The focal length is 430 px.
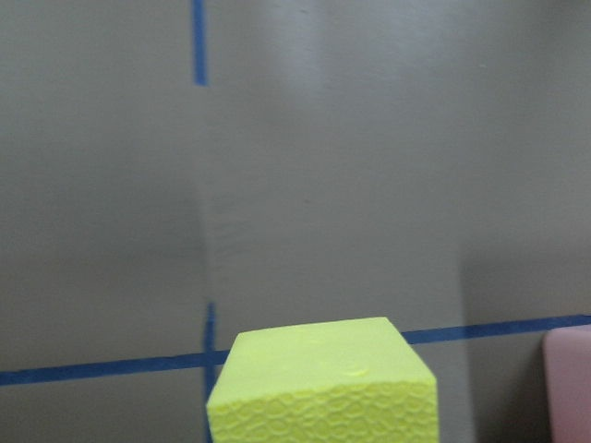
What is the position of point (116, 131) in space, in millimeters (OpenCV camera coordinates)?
(-135, -70, 324)

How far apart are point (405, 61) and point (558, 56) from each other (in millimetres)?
134

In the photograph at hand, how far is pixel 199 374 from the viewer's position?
0.313 meters

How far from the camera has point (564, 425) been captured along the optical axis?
30.3cm

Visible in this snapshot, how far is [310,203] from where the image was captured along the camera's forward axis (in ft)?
1.084

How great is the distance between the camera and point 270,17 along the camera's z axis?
34.3 cm

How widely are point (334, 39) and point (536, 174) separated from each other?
197 mm

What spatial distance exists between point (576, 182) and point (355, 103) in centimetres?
19.3

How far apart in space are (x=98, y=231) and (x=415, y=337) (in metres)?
0.249

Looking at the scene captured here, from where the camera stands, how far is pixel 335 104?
34.0cm

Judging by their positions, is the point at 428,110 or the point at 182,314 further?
the point at 428,110

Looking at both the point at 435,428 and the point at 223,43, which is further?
the point at 223,43

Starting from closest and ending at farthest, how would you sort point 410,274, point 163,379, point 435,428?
1. point 435,428
2. point 163,379
3. point 410,274

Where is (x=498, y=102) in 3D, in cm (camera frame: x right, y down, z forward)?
(16.6, -10.0, 35.2)

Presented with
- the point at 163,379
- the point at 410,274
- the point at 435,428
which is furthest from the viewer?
the point at 410,274

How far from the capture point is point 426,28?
35.3 cm

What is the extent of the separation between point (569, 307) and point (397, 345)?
263 millimetres

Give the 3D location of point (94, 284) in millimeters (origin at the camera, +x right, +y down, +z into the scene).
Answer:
(-147, 44, 314)

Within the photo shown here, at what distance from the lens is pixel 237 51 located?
1.108 feet

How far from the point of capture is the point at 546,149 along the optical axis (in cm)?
35.2

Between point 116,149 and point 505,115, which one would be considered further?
point 505,115

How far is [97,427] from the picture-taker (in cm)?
30.3

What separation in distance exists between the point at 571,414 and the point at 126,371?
0.314 metres
